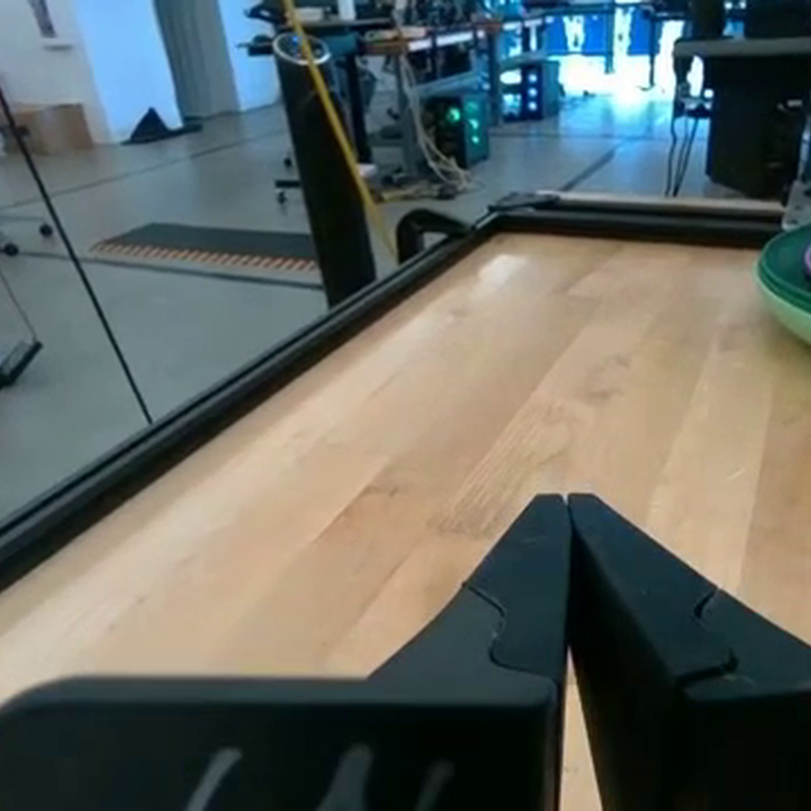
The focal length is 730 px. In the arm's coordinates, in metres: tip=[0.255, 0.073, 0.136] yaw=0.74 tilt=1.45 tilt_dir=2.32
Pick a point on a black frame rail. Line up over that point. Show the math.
Black frame rail: at (221, 386)
Spot straight below the gripper: below the picture
Offset right in the picture ≈ -0.189 m
Offset up in the picture ≈ 0.323 m
Picture right, in the arm's axes = (cos(yaw), sin(yaw)) = (cos(0.74), sin(0.74)) = (0.738, 0.674)
Picture up, in the arm's axes = (-sin(yaw), cos(yaw)) = (-0.674, 0.738)
Move = offset right * picture right + offset up * picture up = -0.189 * (0.738, 0.674) + 0.323 * (-0.674, 0.738) = (-0.357, 0.111) m
New position = tip + move = (0.255, 0.073) + (-0.357, 0.111) = (-0.102, 0.184) m
Distance to move = sqrt((-0.357)^2 + 0.111^2) = 0.374 m
Lined up before the move (within 0.02 m)? 0.374 >= 0.02, so no
